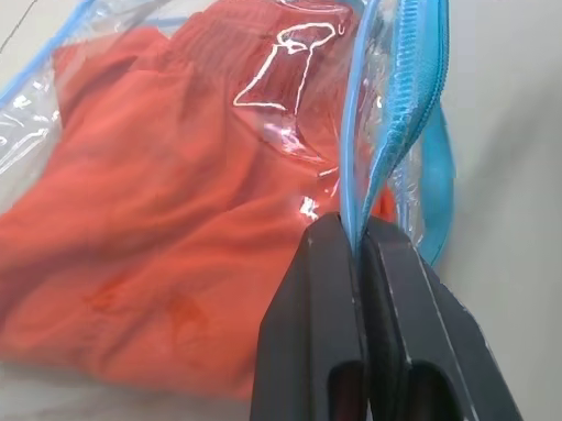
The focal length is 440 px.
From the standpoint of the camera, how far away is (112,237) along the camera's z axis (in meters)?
0.168

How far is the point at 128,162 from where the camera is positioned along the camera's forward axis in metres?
0.184

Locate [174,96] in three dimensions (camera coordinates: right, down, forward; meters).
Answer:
(-0.047, -0.051, 0.193)

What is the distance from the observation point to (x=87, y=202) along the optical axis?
17.6 centimetres

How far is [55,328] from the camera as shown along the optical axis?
6.32 inches

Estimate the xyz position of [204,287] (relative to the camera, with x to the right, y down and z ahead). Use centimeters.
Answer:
(-2.7, 2.7, 15.4)

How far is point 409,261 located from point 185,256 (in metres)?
0.108

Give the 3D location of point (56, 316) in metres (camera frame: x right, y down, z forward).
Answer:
(-0.082, 0.039, 0.162)

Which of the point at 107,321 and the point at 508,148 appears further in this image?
the point at 508,148

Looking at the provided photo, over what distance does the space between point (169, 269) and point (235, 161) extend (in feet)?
0.164

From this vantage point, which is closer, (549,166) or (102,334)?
(102,334)

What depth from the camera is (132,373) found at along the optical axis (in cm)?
14.9

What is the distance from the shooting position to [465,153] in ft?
0.735

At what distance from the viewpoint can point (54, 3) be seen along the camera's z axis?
0.352 metres

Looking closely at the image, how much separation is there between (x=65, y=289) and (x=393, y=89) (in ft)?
0.457

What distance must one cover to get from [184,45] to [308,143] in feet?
0.277

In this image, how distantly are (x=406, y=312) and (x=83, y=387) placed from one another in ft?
0.505

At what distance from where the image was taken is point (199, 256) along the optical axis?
16.0cm

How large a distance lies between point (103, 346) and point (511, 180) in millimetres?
198

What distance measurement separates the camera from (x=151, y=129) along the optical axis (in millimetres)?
189
